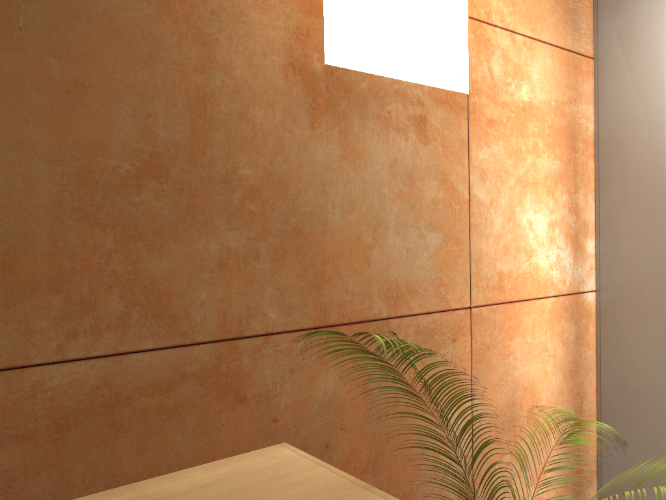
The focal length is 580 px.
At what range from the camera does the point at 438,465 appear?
185 cm

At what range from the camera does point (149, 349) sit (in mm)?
1280

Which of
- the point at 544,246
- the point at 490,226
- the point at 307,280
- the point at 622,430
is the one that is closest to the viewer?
the point at 307,280

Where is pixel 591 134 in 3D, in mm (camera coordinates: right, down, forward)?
(1078, -482, 2406)

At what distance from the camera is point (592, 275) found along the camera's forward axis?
2.41 m

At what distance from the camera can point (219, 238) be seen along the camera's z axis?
138 centimetres

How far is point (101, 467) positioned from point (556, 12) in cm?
219

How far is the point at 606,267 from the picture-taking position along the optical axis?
2.39 metres

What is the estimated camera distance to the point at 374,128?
1679 millimetres

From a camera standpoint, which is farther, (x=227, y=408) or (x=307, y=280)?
(x=307, y=280)

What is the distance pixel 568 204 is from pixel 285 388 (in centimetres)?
144

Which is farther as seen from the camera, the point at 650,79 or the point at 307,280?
the point at 650,79

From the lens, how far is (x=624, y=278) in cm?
233

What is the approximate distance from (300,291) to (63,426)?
63cm

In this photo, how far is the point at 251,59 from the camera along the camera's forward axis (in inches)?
56.4

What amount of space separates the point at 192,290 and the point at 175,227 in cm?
15

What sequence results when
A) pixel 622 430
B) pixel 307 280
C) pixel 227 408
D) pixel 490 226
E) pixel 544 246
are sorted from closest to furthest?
pixel 227 408 < pixel 307 280 < pixel 490 226 < pixel 544 246 < pixel 622 430

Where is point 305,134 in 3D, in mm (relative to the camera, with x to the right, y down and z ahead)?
(-73, -306, 1530)

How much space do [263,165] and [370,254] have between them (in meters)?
0.42

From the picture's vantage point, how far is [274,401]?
1.48 meters

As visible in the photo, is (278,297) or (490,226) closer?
(278,297)

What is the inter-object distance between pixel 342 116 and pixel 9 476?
1.15m

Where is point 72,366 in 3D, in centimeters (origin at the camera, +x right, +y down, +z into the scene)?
(-53, 24, 118)
